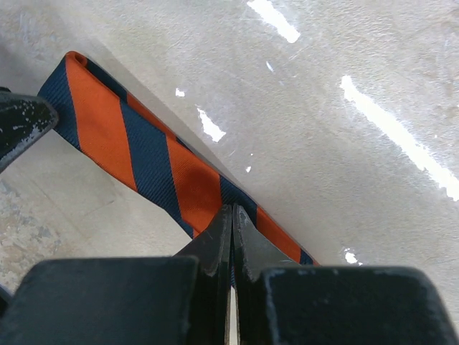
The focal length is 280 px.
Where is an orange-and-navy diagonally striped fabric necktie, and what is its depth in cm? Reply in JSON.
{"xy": [104, 121], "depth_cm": 13.5}
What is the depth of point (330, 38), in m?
0.122
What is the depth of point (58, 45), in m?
0.154
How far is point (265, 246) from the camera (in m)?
0.092
